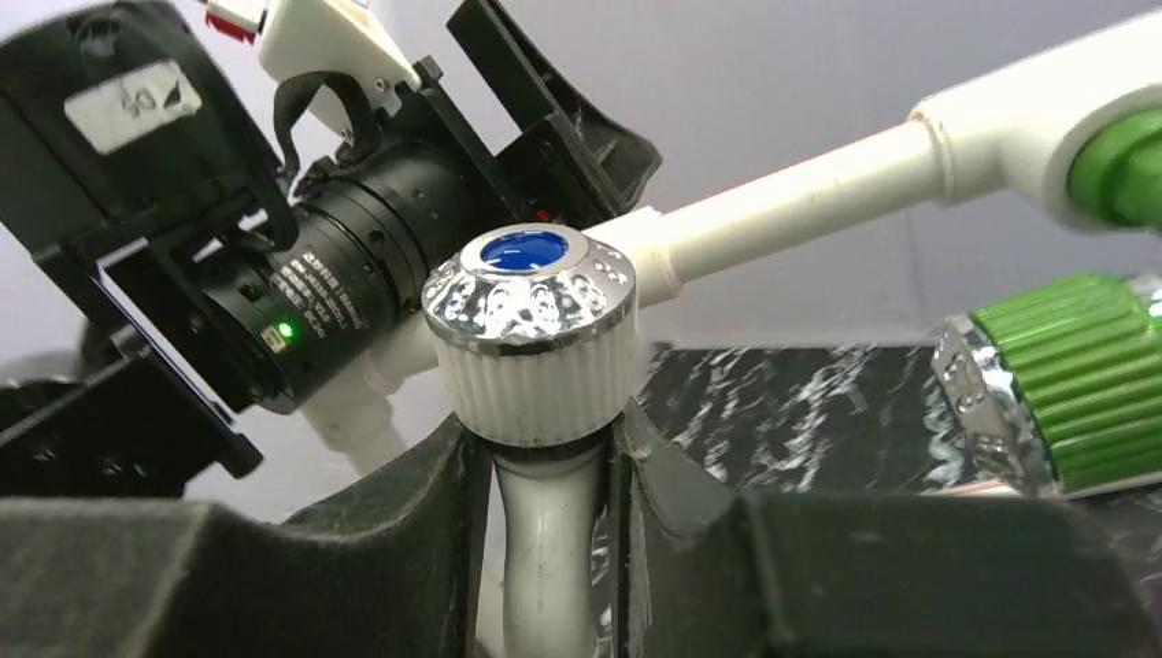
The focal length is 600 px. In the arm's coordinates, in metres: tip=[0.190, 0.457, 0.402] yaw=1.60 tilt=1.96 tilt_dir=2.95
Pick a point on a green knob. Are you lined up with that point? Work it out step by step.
Green knob: at (1051, 359)
Spot straight below the gripper: below the image
Offset right in the image ~ 0.092 m
Offset up in the image ~ -0.041 m (as if seen from straight overhead; perspective puts the point's pixel above the landing spot)
Image right, in the arm's axes = (cos(yaw), sin(yaw)) = (cos(1.60), sin(1.60)) = (-0.029, 1.000)
Image up, in the arm's axes = (-sin(yaw), cos(yaw)) = (-1.000, -0.029)
Move = offset right * image right + offset up * image up = 0.092 * (-0.029, 1.000) + (-0.041) * (-1.000, -0.029) = (0.038, 0.093) m
New position = tip + move = (0.190, 0.457) + (0.038, 0.093) = (0.228, 0.550) m
Length of the move = sqrt(0.038**2 + 0.093**2) = 0.100 m
Lined up (within 0.02 m)? 0.100 >= 0.02, so no
